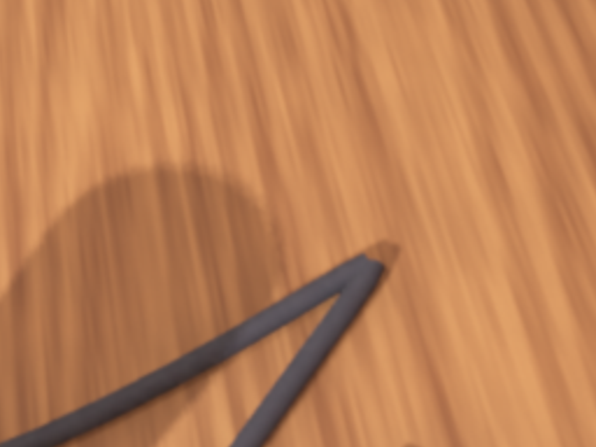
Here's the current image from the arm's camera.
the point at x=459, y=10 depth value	403 mm
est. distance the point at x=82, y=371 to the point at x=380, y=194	96 mm
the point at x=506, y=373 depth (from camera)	331 mm
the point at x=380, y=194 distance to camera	367 mm
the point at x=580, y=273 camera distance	346 mm
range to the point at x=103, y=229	369 mm
